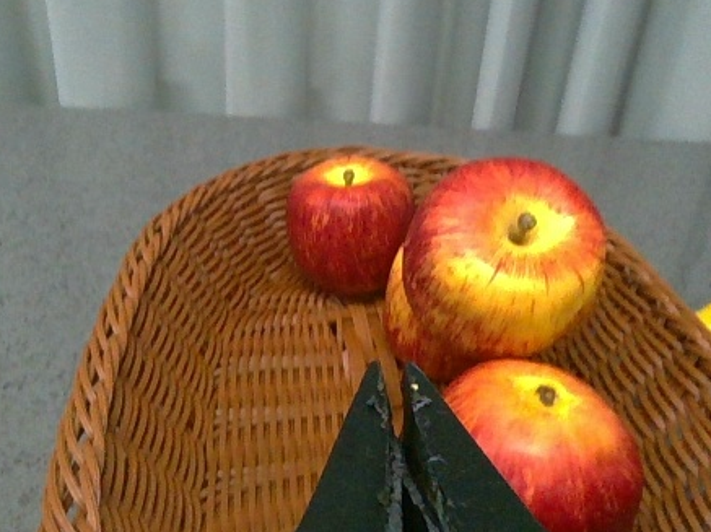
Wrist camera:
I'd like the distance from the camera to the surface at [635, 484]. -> Approx. 8.1 in
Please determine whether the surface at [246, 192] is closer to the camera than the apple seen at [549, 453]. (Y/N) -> N
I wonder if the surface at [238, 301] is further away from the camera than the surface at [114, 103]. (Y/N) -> N
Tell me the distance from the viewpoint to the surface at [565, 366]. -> Approx. 12.4 in
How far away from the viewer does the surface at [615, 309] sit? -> Approx. 12.3 in
